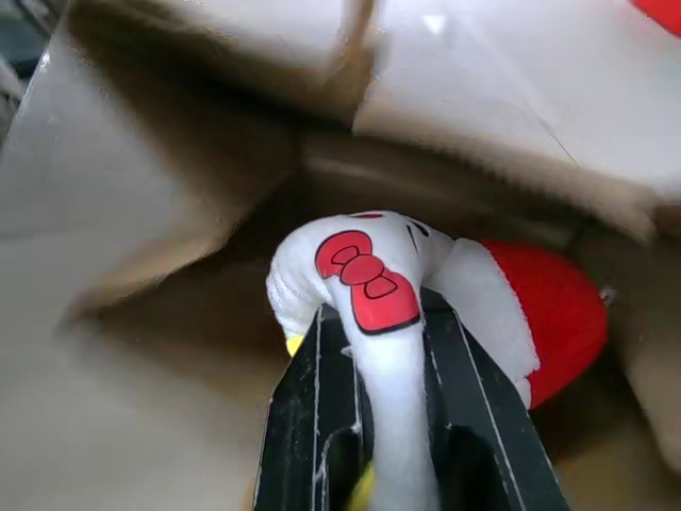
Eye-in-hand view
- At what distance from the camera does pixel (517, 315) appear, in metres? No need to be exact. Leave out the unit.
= 0.11
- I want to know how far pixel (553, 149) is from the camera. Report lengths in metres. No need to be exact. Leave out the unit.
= 0.29
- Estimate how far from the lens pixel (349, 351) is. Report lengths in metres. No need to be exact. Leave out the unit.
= 0.07
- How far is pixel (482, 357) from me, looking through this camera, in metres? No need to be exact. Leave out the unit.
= 0.06
